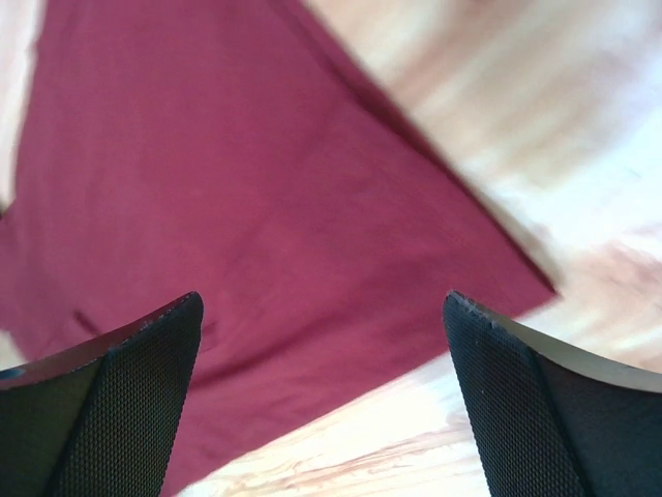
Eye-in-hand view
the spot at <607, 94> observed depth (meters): 0.159
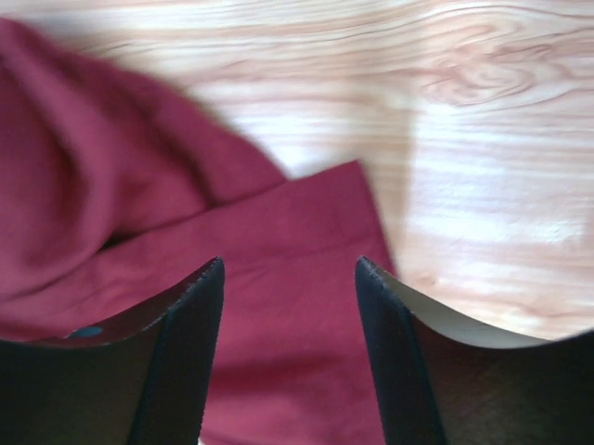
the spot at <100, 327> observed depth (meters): 0.081
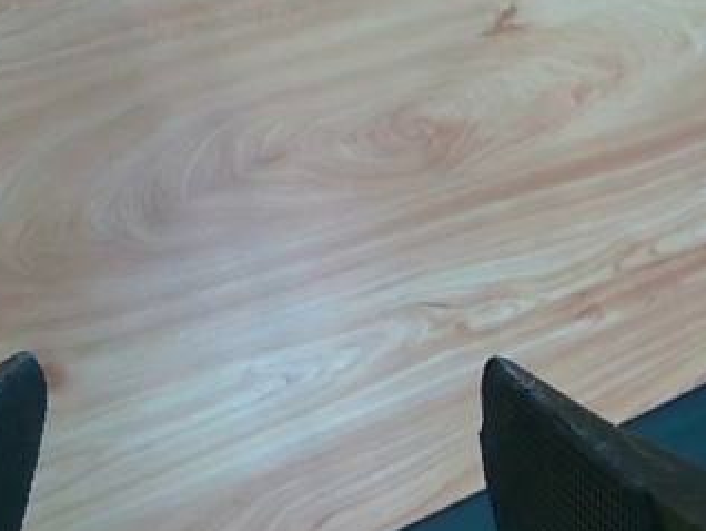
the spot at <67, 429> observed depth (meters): 0.324
